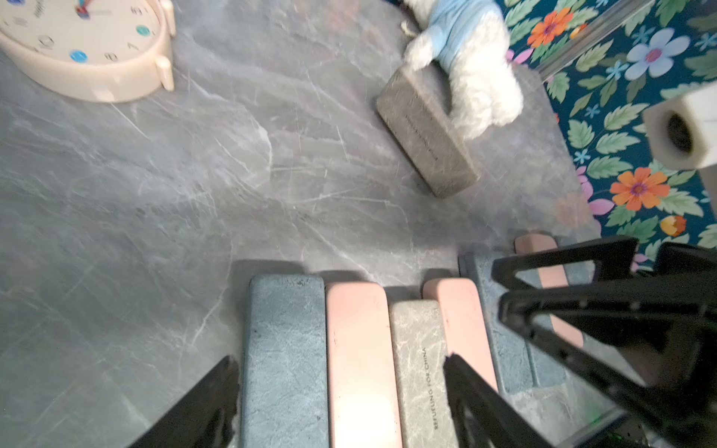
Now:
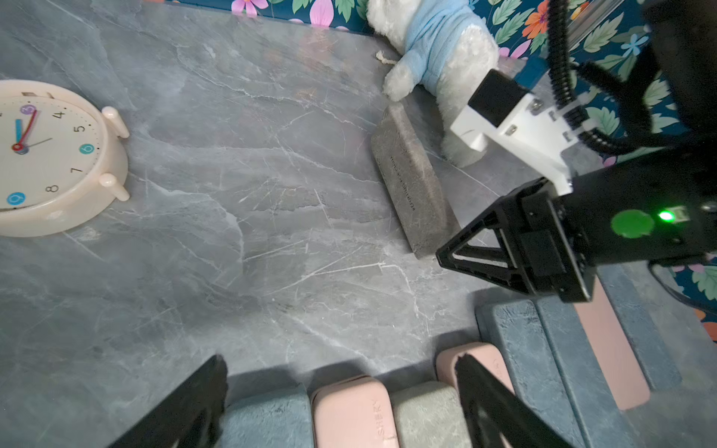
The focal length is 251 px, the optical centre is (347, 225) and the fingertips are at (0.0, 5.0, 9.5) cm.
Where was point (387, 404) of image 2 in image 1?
[385, 302]
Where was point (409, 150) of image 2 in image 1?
[429, 108]
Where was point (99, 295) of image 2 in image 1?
[143, 166]
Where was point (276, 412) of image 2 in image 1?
[297, 284]
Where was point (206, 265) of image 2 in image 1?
[238, 165]
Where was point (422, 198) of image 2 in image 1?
[446, 148]
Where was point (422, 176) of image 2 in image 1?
[445, 130]
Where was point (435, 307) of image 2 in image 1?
[427, 246]
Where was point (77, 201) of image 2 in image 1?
[133, 74]
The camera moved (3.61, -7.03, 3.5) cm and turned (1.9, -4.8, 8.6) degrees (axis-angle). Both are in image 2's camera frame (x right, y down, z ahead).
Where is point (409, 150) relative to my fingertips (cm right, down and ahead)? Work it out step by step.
In image 1: (429, 108)
Lens distortion: small
Without the rotation = (429, 108) rotated by (-1.9, 4.8, -8.6) degrees = (433, 102)
Shift in y = 102 - 150 = -48 px
Pixels from centre = 102 - 225 = -123 px
Depth = (focal length * move down - pixels from centre * move ahead) / shift = (251 * (-7.03) - (-123) * 3.5) / (-48) = (-1764.53 - (-430.5)) / (-48) = -1334.03 / (-48) = 27.8 cm
Right of the camera ≈ 6.8 cm
Down from the camera ≈ -7.7 cm
From the fingertips = (right, down, depth) - fingertips = (6.8, -7.7, 27.8) - (0.0, 5.0, 9.5) = (6.8, -12.7, 18.3) cm
Would closing now pinch that exact spot? no
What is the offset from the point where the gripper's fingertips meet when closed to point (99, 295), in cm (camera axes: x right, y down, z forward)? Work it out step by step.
In image 1: (143, 166)
Lens distortion: small, but non-square pixels can throw off triangulation
Depth by eye ≈ 21.0 cm
Right of the camera ≈ -20.8 cm
Down from the camera ≈ 5.6 cm
From the fingertips = (right, down, depth) - fingertips = (-20.8, 5.6, 21.0) - (0.0, 5.0, 9.5) = (-20.8, 0.6, 11.5) cm
Would closing now pinch that exact spot? no
